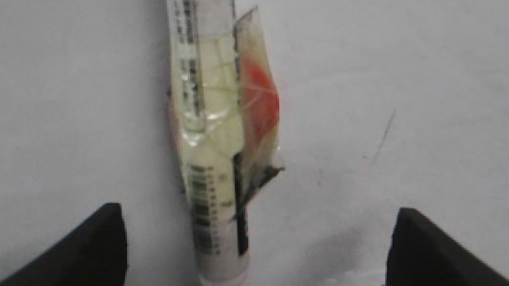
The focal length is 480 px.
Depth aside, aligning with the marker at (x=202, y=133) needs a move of 1 cm to the left and 3 cm up.
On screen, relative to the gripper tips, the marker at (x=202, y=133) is higher.
